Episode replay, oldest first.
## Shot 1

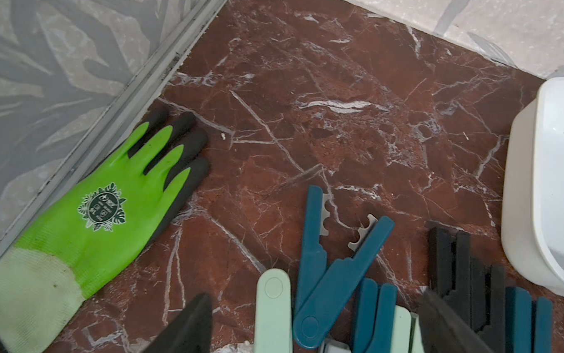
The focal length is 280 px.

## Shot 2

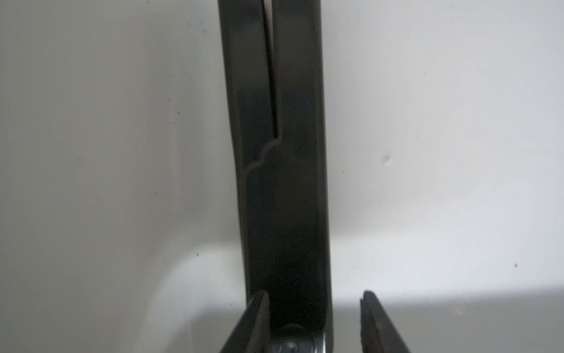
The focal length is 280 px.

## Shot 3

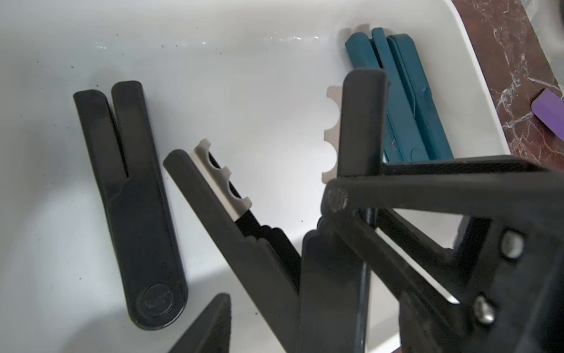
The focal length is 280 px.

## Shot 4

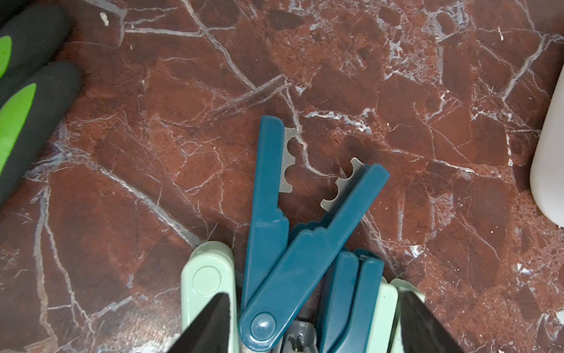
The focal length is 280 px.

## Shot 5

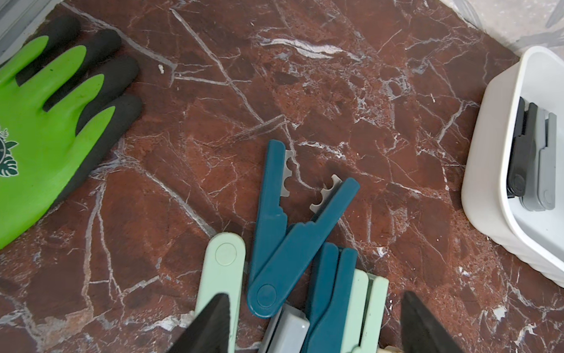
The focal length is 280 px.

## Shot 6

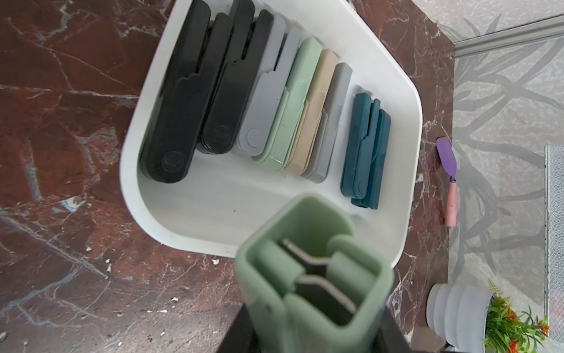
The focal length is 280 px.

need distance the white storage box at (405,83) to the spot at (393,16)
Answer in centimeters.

18.2

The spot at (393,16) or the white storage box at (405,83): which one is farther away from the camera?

spot at (393,16)

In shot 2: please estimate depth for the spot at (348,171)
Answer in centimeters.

12.1

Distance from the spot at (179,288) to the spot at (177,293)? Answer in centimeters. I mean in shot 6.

0.4

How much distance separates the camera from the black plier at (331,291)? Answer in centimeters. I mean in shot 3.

11.1

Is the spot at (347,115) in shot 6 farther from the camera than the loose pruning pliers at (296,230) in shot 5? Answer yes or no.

yes

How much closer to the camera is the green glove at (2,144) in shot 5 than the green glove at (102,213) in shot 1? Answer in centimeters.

7.7

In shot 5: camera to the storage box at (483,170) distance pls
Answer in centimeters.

29.2

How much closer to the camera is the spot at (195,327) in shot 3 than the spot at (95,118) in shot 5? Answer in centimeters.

15.2

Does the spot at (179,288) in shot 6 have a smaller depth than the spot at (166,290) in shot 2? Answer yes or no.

no

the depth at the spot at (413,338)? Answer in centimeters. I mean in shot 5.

8.2

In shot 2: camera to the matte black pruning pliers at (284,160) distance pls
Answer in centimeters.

9.8

